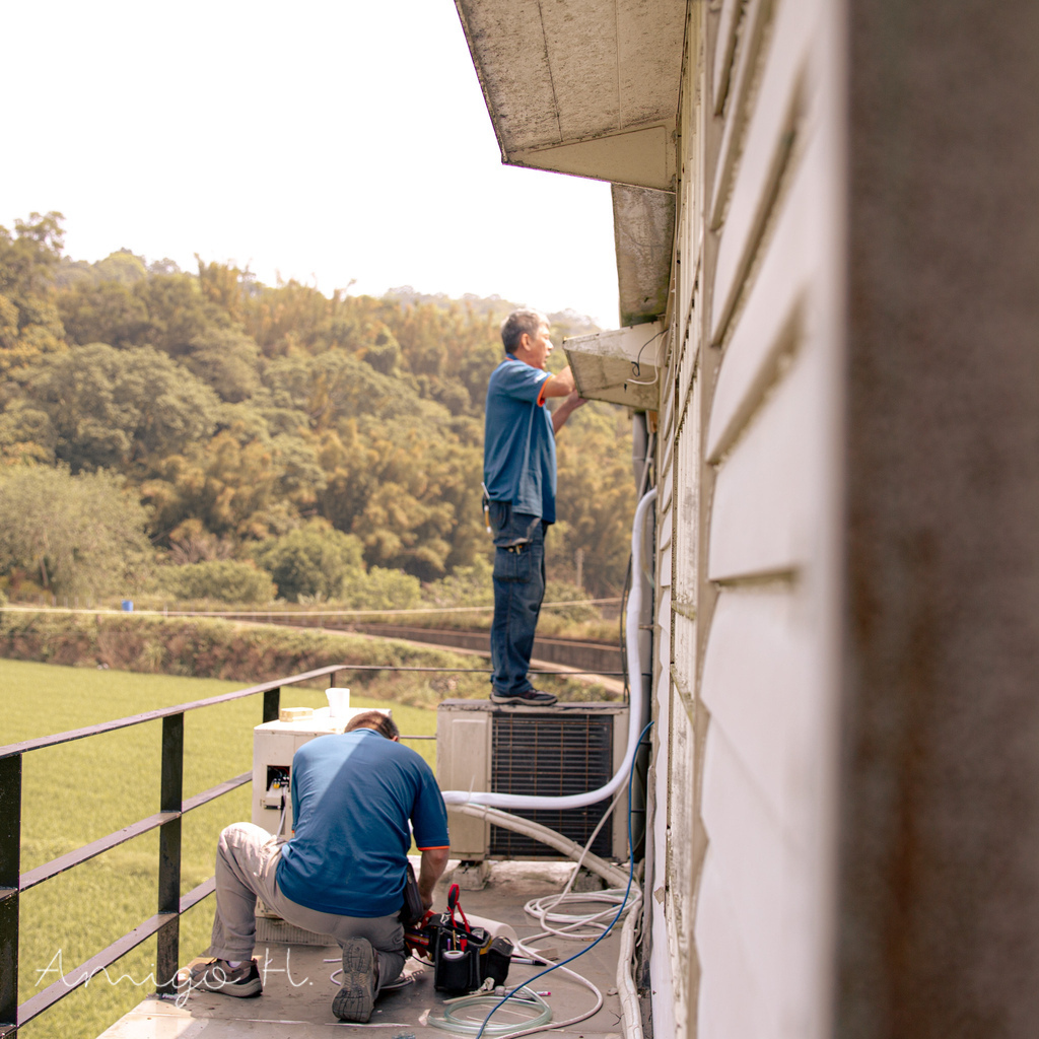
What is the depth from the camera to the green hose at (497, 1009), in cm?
248.8
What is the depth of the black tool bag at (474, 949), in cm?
266.2
